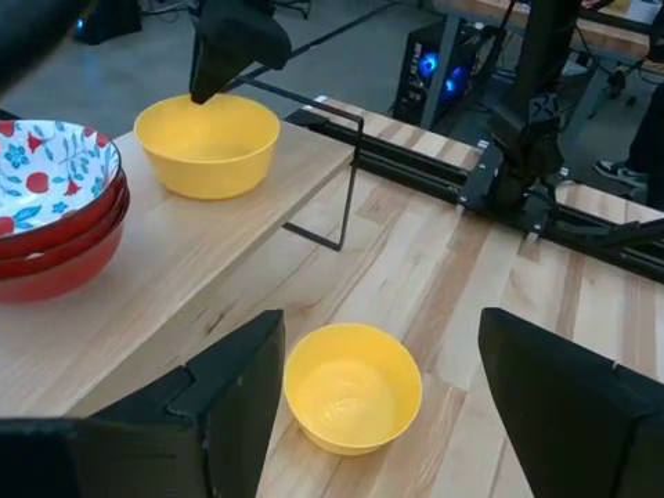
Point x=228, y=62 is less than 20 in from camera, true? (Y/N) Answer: Y
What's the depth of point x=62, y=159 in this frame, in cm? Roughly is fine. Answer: About 30 cm from the camera.
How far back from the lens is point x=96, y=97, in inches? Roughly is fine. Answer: Around 100 in.
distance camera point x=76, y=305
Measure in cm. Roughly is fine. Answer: The depth is 29 cm.
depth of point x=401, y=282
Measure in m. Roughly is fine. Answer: 0.53 m from the camera.
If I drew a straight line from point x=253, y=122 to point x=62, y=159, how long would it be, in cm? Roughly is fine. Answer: That's roughly 16 cm.
